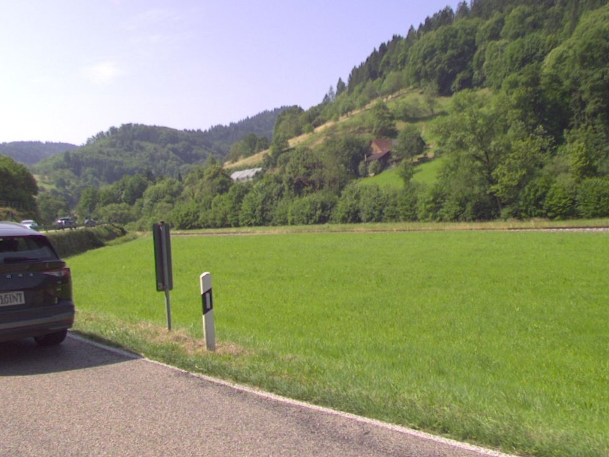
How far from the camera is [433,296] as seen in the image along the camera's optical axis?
2403 centimetres

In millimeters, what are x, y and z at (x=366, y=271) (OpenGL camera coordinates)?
(3377, -2302, -32495)

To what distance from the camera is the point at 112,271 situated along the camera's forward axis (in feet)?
20.7

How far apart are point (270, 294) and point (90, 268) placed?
22377 mm

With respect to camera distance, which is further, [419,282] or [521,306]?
[419,282]

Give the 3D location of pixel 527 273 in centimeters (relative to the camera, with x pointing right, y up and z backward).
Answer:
(1066, -207, -2846)

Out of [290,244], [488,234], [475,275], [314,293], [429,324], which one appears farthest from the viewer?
[290,244]

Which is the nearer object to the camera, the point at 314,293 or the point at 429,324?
the point at 429,324

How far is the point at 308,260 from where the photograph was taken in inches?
1688

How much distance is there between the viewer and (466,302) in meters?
21.2

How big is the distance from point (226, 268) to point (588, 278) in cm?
2474

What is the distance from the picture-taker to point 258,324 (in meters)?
19.4

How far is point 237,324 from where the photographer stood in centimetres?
1939

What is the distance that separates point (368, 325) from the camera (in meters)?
18.5

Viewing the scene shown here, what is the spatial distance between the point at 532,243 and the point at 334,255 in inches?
561

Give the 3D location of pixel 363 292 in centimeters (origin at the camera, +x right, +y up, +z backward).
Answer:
(265, -276, -2673)

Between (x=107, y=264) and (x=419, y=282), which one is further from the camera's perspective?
(x=419, y=282)

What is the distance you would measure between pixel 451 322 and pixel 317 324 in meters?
4.25

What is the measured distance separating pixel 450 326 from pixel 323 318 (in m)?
4.76

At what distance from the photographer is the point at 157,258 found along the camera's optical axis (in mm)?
8883

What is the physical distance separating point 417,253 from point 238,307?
20.4 meters

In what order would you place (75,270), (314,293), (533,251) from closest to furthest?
(75,270) → (314,293) → (533,251)

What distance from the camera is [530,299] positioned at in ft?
68.2
